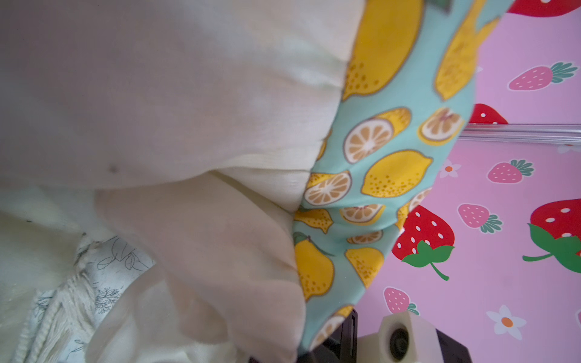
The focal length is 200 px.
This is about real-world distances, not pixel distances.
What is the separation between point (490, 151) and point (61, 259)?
34.89 inches

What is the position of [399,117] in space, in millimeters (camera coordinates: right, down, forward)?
(34, -20, 61)

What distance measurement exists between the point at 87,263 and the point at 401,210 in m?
0.19

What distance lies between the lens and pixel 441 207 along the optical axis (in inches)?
23.84

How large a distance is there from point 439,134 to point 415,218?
67.5 centimetres

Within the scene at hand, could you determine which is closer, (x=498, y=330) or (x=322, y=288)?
(x=322, y=288)

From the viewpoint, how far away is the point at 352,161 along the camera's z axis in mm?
71

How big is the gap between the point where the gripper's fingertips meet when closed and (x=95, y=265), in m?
0.14

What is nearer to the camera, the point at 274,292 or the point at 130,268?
the point at 274,292

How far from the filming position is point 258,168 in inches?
2.79

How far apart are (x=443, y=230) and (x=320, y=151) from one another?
694 millimetres

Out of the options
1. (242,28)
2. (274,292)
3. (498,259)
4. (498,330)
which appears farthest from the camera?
(498,259)

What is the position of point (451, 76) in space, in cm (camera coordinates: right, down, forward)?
(4.5, -2.8, 5.4)

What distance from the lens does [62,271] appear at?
4.75 inches

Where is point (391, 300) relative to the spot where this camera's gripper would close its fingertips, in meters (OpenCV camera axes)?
(0.311, 0.258, 0.492)

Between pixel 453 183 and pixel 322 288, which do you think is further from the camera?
pixel 453 183

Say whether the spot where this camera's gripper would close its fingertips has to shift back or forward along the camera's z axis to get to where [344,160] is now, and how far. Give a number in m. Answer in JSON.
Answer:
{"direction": "back", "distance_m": 0.025}

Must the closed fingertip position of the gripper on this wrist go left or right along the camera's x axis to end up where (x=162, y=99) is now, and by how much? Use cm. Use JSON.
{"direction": "left", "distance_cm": 3.0}

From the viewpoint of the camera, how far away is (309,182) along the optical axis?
0.08m

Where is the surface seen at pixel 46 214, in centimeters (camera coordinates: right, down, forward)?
(-12.9, 1.4, 10.9)

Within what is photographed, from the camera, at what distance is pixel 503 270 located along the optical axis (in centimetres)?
49.6

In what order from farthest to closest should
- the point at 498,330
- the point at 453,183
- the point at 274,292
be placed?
the point at 453,183 → the point at 498,330 → the point at 274,292

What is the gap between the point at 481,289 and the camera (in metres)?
0.50

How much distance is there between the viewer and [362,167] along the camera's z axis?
0.07 meters

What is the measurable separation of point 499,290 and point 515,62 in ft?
1.61

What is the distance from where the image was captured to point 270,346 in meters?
0.06

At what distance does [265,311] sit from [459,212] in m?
0.72
